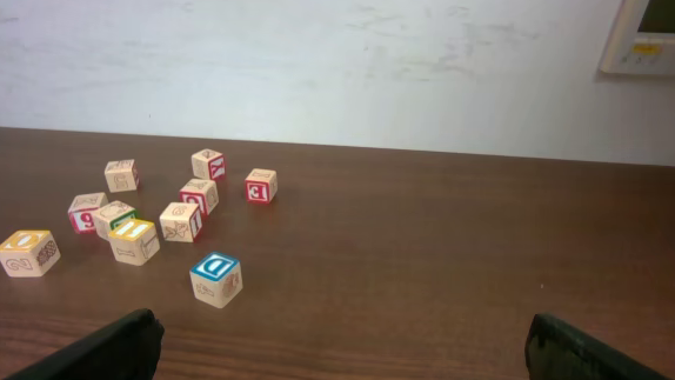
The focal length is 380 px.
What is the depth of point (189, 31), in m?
0.56
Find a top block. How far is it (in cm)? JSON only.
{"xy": [121, 173], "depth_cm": 46.7}
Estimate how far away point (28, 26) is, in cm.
56.7
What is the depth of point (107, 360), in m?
0.07
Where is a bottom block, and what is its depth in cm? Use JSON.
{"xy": [215, 274], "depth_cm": 31.1}
